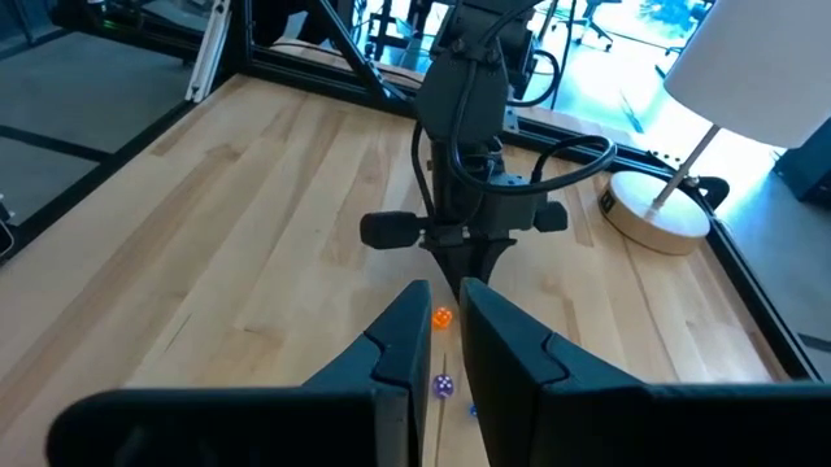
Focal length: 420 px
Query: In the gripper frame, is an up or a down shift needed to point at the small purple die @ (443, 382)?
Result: down
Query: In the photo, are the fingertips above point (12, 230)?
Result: no
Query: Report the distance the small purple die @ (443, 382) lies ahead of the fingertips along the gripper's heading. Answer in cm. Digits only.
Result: 17.5
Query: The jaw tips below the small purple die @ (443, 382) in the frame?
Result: no
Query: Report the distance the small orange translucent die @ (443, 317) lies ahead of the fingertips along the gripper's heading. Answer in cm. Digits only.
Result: 23.8
